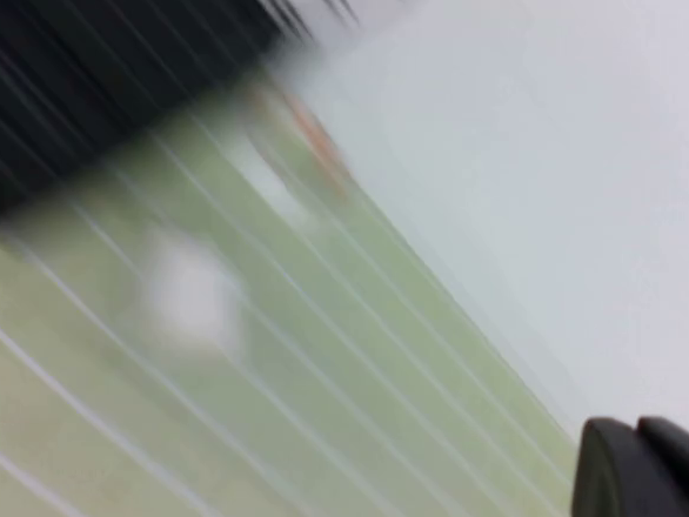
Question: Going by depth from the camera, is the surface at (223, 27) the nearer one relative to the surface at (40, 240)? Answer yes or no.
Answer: no

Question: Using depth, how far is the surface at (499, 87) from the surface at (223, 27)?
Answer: 20.2 cm

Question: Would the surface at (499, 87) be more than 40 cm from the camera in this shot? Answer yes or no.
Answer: yes

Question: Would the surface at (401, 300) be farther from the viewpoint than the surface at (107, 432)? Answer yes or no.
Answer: yes

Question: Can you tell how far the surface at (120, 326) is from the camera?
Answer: 37.6 cm

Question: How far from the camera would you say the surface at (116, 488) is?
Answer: 33.9 cm

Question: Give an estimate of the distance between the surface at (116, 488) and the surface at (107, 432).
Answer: 2.7 cm

